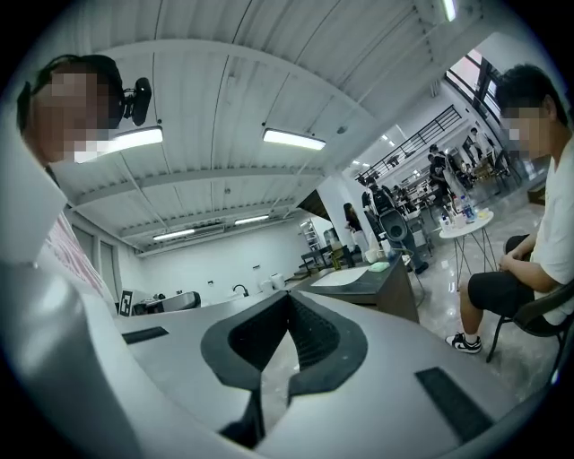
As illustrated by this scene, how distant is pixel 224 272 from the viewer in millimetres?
4405

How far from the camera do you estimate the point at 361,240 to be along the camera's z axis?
9.003 ft

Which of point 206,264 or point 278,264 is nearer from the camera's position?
point 206,264

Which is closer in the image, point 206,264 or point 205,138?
point 205,138

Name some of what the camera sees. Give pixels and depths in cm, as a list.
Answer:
- soap [378, 266]: 67.7 cm

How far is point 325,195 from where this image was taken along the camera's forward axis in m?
3.99

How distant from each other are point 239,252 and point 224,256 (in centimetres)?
58.1

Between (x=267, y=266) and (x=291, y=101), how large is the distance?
4.99 m

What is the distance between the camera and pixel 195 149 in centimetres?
163.9

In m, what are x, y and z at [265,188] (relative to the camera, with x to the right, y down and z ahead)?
(-0.665, -1.005, 3.643)

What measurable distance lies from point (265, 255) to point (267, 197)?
90.06 inches

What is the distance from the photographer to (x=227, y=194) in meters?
3.13

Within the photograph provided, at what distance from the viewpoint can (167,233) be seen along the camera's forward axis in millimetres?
3004

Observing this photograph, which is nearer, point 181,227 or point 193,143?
point 193,143

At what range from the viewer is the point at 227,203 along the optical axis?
141.05 inches

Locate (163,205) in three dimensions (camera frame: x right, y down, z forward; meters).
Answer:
(-2.782, -0.428, 2.359)

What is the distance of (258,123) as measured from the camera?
5.548 feet

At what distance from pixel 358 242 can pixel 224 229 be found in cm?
430.1
